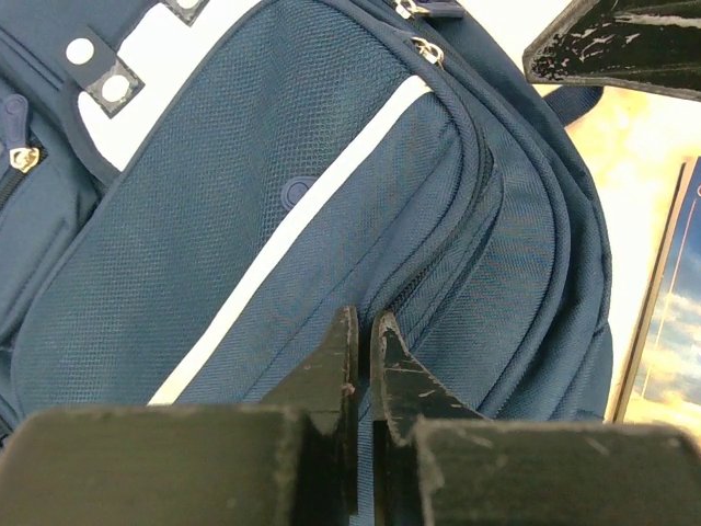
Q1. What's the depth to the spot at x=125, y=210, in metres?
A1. Approx. 0.213 metres

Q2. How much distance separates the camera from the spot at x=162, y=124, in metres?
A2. Approx. 0.209 metres

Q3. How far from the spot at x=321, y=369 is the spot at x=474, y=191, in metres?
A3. Approx. 0.083 metres

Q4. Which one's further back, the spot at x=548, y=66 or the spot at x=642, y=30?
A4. The spot at x=548, y=66

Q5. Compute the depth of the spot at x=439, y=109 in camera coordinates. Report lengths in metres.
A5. Approx. 0.153 metres

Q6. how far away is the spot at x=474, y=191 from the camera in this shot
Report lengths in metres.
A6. Approx. 0.149 metres

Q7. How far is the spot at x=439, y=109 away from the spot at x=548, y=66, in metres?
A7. Approx. 0.041 metres

